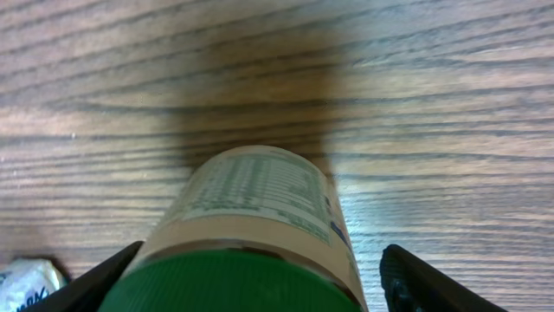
Kindly provide the distance between the spot at (48,126) and the spot at (437,227).
A: 1.7 in
B: 6.8 in
C: 3.4 in
=> B
Is the spot at (200,87) nearer to the point the photo was taken from than the spot at (98,273)?
A: No
B: Yes
=> A
in the picture how much farther away the spot at (350,147) is than the spot at (414,289)
A: 1.5 in
B: 3.0 in
C: 6.0 in
=> A
The spot at (200,87) is how far from the spot at (350,147)?
A: 1.4 in
B: 7.8 in
C: 2.5 in
D: 4.4 in
=> C
depth of the spot at (107,137)
A: 4.6 in
B: 0.5 in
C: 1.0 in
D: 2.2 in
=> A
I want to know how far the spot at (98,273) is from the spot at (107,137).
A: 2.6 in
B: 1.6 in
C: 1.0 in
D: 4.2 in
=> A
Tell me the distance between the camera and the spot at (437,227).
A: 3.2 in
B: 4.8 in
C: 7.3 in
D: 11.1 in
=> B
